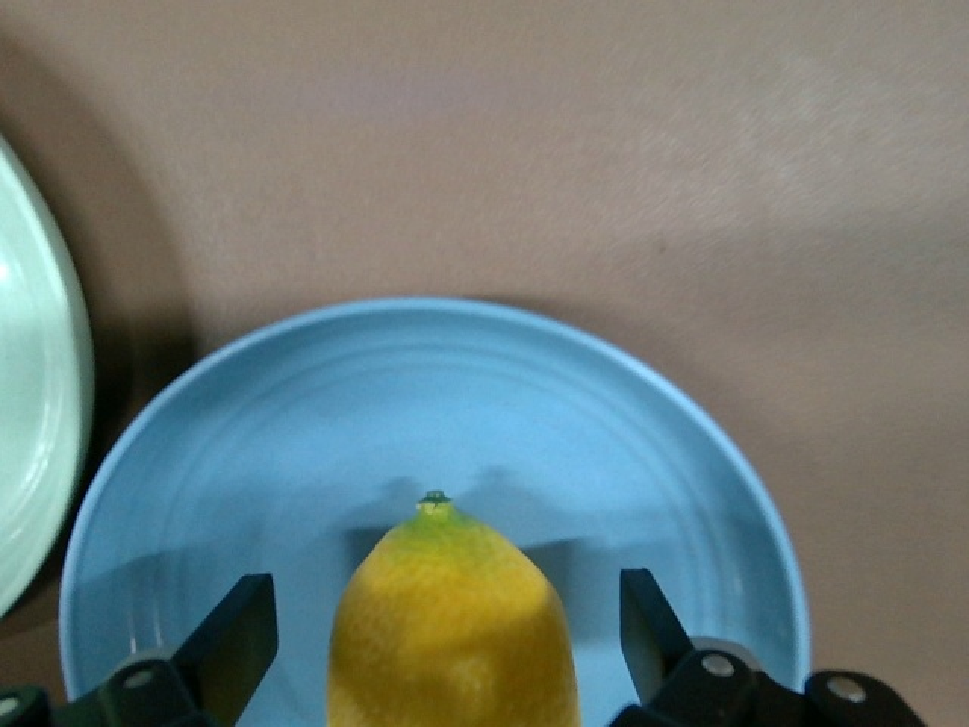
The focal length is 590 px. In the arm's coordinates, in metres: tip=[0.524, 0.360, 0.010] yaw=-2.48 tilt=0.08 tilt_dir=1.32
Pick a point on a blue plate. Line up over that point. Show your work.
Blue plate: at (303, 439)
Spot straight below the gripper: (449, 579)
Error right in the image ≈ -0.040 m
Error up in the image ≈ 0.039 m
Image right, in the arm's axes = (cos(yaw), sin(yaw)) = (cos(-2.48), sin(-2.48)) = (-0.789, -0.614)
Image up, in the arm's axes = (-sin(yaw), cos(yaw)) = (0.614, -0.789)
Move = error right · image right + error up · image up = -0.040 · (-0.789, -0.614) + 0.039 · (0.614, -0.789) = (0.056, -0.006) m
Goal = tip + move = (0.524, 0.360) + (0.056, -0.006) = (0.580, 0.354) m
Length of the move = √(0.056² + (-0.006)²) = 0.056 m
Lined up before moving (within 0.02 m)? 0.056 ≥ 0.02, so no
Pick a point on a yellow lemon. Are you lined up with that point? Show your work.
Yellow lemon: at (451, 629)
Spot straight below the gripper: (449, 579)
Error right in the image ≈ 0.006 m
Error up in the image ≈ 0.012 m (measured in the arm's xy plane; from this camera angle, the point appears below the landing spot)
Image right, in the arm's axes = (cos(yaw), sin(yaw)) = (cos(-2.48), sin(-2.48)) = (-0.789, -0.614)
Image up, in the arm's axes = (-sin(yaw), cos(yaw)) = (0.614, -0.789)
Move = error right · image right + error up · image up = 0.006 · (-0.789, -0.614) + 0.012 · (0.614, -0.789) = (0.003, -0.013) m
Goal = tip + move = (0.524, 0.360) + (0.003, -0.013) = (0.527, 0.347) m
Length of the move = √(0.003² + (-0.013)²) = 0.013 m
Lined up (within 0.02 m)? 0.013 < 0.02, so yes
